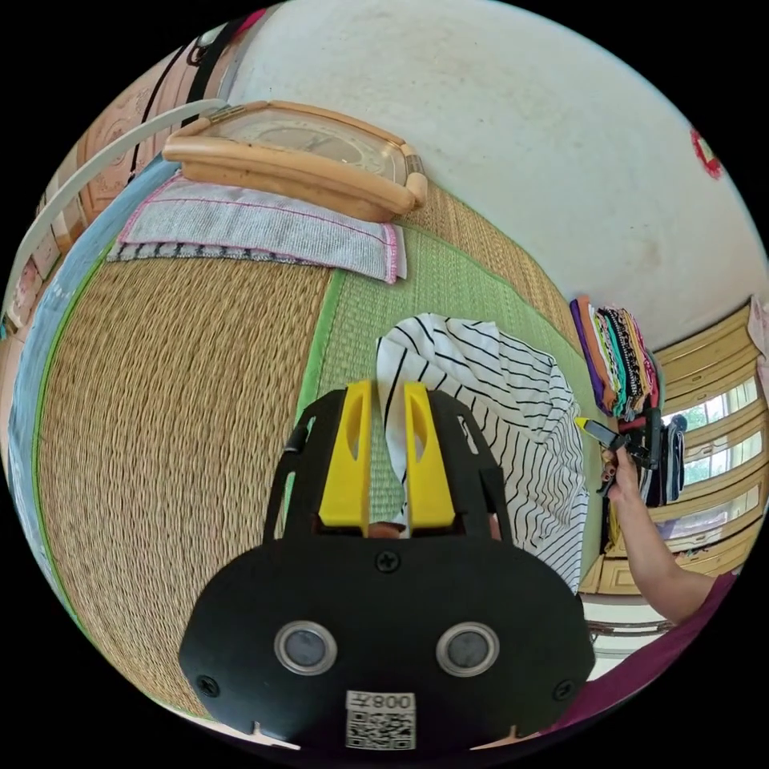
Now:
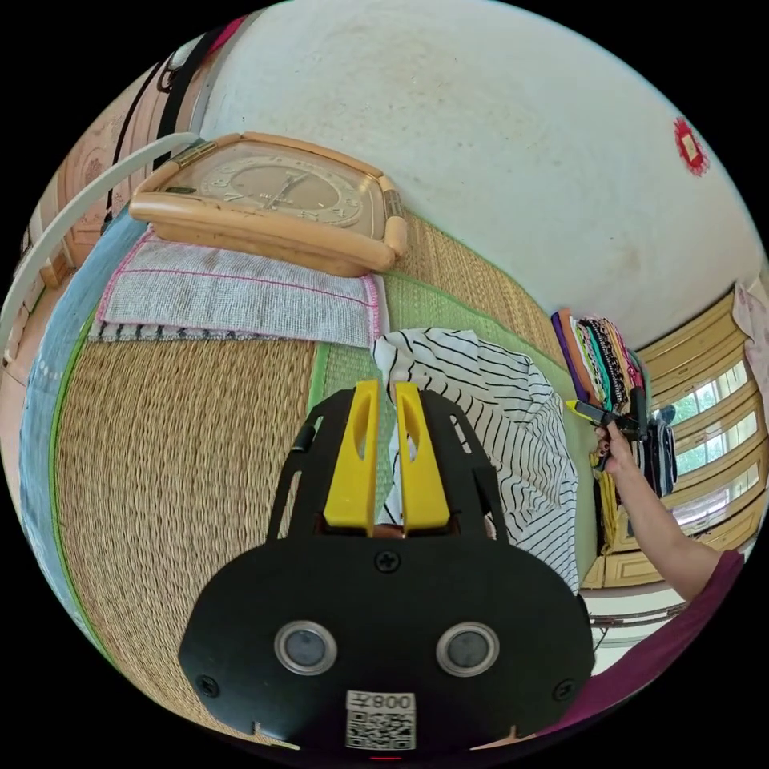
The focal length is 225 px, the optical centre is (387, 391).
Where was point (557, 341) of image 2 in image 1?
[575, 328]
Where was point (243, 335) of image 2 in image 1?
[259, 255]
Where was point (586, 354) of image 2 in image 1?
[603, 343]
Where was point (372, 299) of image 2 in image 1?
[391, 239]
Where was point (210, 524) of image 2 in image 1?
[192, 436]
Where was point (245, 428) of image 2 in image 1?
[248, 338]
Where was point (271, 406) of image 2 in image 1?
[279, 321]
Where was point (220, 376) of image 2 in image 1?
[231, 288]
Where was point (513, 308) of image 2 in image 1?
[531, 283]
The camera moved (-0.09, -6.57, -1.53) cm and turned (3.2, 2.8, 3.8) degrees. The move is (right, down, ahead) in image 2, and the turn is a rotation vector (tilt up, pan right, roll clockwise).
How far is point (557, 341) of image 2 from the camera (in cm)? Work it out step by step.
Same point in image 1: (575, 328)
Lens distortion: too large to triangulate
Estimated depth ≈ 87.4 cm
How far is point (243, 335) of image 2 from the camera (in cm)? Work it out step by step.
Same point in image 1: (259, 255)
Lens distortion: too large to triangulate
Estimated depth ≈ 21.3 cm
